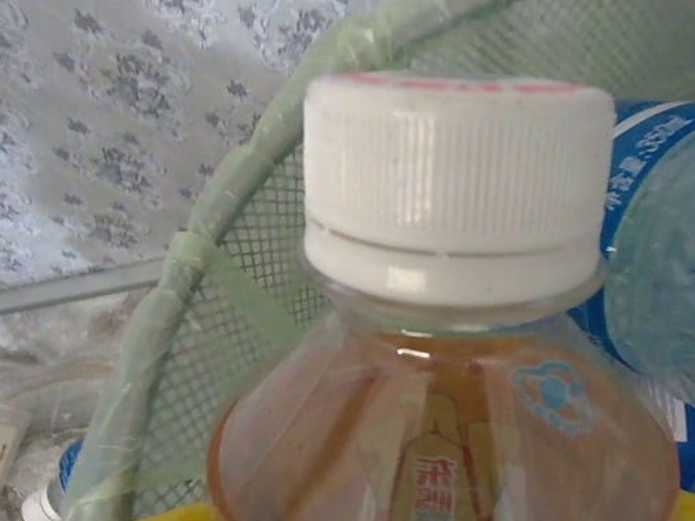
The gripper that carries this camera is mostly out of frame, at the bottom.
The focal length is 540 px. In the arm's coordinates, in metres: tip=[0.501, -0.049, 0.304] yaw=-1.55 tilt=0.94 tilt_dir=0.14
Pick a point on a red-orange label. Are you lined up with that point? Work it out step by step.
Red-orange label: pixel (448, 432)
Spot straight below the gripper: (435, 510)
Offset right in the image ~ 0.007 m
Offset up in the image ~ 0.003 m
Image right, in the arm's axes = (cos(yaw), sin(yaw)) = (cos(-1.55), sin(-1.55)) = (0.021, -1.000)
Image up, in the arm's axes = (-sin(yaw), cos(yaw)) = (1.000, 0.021)
Move = offset right * image right + offset up * image up = 0.007 * (0.021, -1.000) + 0.003 * (1.000, 0.021) = (0.003, -0.007) m
Goal = tip + move = (0.501, -0.049) + (0.003, -0.007) = (0.504, -0.056) m
Distance to move = sqrt(0.003**2 + (-0.007)**2) = 0.008 m
Lined up (within 0.02 m)? 0.008 < 0.02, so yes
